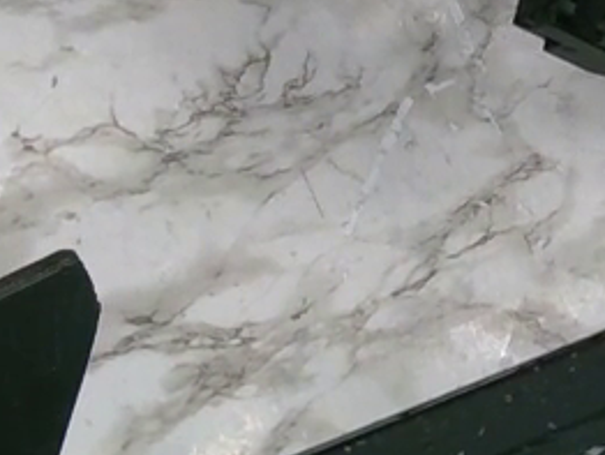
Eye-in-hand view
Tell me the distance between the camera and point (38, 245). (in inches)
Answer:
20.2
Between point (536, 234) and point (218, 368), how far is it? (in inches)
Answer:
8.1
distance from camera to point (218, 368)? (in inches)
Answer:
20.6
Measure point (377, 439) to point (38, 245), straight line. (in inches)
Answer:
8.7
Can you measure point (259, 125) to point (135, 356)? (in inches)
Answer:
5.8
what depth is point (135, 356) at
(in inches)
Answer:
20.4
distance from camera to point (536, 234)? (in inches)
Answer:
21.6
